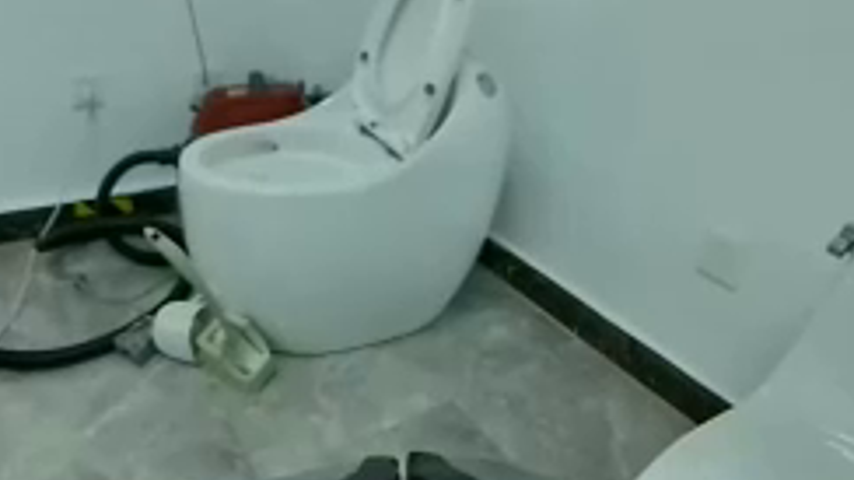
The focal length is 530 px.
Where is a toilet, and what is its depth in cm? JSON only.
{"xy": [334, 225], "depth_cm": 90.9}
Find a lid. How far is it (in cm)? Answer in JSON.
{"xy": [404, 61], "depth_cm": 107.7}
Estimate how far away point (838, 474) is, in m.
0.360
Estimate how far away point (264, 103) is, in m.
1.300
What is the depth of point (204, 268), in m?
0.973
